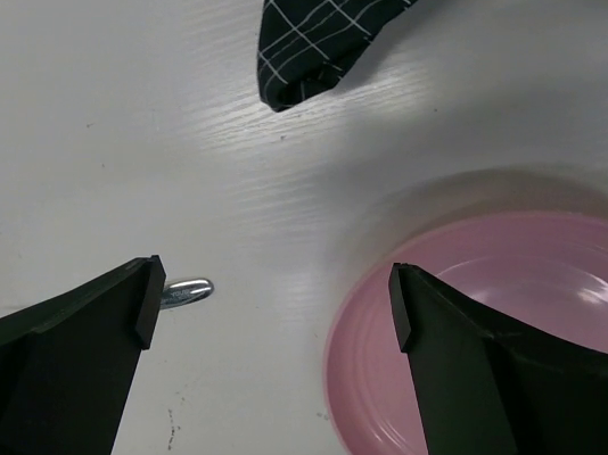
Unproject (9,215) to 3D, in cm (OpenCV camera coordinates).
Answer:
(-21.0, -0.9, 31.0)

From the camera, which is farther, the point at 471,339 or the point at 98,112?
the point at 98,112

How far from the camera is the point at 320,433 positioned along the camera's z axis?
11.72 inches

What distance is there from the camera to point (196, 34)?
234 mm

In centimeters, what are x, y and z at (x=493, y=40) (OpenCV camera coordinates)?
(8.5, -8.4, 20.0)

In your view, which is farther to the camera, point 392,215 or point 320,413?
point 320,413

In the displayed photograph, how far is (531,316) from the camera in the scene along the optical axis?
0.23 m

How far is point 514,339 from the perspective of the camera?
3.30 inches

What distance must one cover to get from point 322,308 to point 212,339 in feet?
0.27

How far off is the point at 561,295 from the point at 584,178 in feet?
0.20

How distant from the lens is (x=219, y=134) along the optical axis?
249 mm

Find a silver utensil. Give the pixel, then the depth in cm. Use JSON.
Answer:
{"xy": [187, 291], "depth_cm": 28.9}

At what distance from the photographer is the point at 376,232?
243 mm

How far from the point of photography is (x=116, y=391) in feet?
0.40

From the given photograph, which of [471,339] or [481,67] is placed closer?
[471,339]

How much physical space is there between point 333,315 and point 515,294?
0.10 metres

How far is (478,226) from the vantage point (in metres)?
0.21
